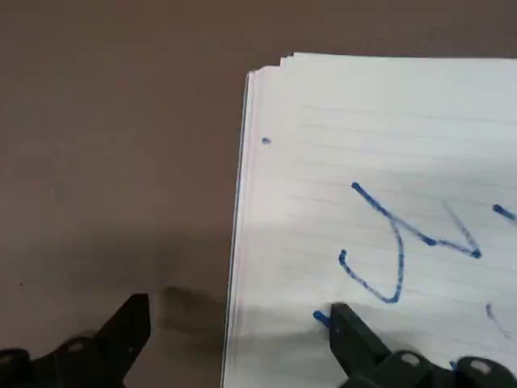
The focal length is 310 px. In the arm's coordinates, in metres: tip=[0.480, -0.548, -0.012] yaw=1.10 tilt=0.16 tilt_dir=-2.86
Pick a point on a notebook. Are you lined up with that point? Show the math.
Notebook: at (376, 206)
Where the gripper would land: (243, 300)
Gap right in the image ≈ 0.060 m
Gap up in the image ≈ 0.046 m
Image right, in the arm's axes = (cos(yaw), sin(yaw)) = (cos(1.10), sin(1.10)) = (0.454, 0.891)
Image up, in the arm's axes = (-sin(yaw), cos(yaw)) = (-0.891, 0.454)
Move = gap right × image right + gap up × image up = 0.060 × (0.454, 0.891) + 0.046 × (-0.891, 0.454) = (-0.014, 0.074) m
Goal = tip + move = (0.480, -0.548) + (-0.014, 0.074) = (0.466, -0.474) m
Distance to move = √((-0.014)² + 0.074²) = 0.075 m
Lined up (within 0.02 m)? 0.075 ≥ 0.02, so no
